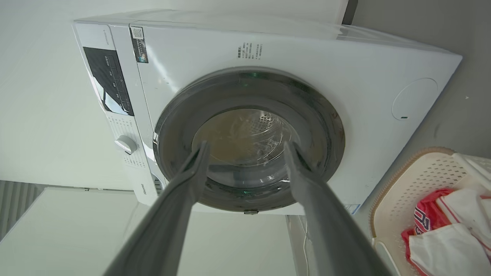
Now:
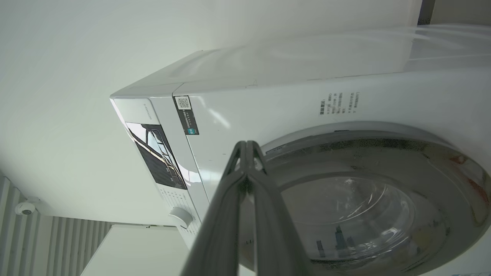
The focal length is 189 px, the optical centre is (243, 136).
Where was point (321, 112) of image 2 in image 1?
[238, 56]
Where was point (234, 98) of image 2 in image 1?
[178, 35]
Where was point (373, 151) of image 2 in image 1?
[266, 84]
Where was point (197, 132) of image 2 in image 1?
[146, 61]
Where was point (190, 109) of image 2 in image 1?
[142, 39]
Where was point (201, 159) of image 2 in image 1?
[148, 87]
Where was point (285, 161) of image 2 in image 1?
[210, 85]
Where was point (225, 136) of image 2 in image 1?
[169, 68]
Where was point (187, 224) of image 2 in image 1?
[131, 151]
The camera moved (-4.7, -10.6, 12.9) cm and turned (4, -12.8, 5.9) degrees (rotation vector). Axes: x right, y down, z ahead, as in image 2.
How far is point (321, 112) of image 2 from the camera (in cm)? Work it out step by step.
Same point in image 1: (238, 56)
Lens distortion: small
Without the rotation = (238, 56) rotated by (-4, 12.8, -5.9) degrees = (273, 69)
Shift in x = 273 - 321 = -48 px
Pixels from centre = 273 - 243 = 30 px
Depth = (focal length * move right - pixels from centre * move ahead) / shift = (189 * (-4.7) - 30 * 12.9) / (-48) = (-888.3 - 387) / (-48) = -1275.3 / (-48) = 26.6 cm
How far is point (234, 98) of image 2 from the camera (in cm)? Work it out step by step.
Same point in image 1: (178, 35)
Lens distortion: small
Without the rotation = (178, 35) rotated by (-4, 12.8, -5.9) degrees = (215, 61)
Shift in y = 61 - 98 = -37 px
Pixels from centre = 61 - 136 = -75 px
Depth = (focal length * move down - pixels from centre * move ahead) / shift = (189 * (-10.6) - (-75) * 12.9) / (-37) = (-2003.4 - (-967.5)) / (-37) = -1035.9 / (-37) = 28.0 cm
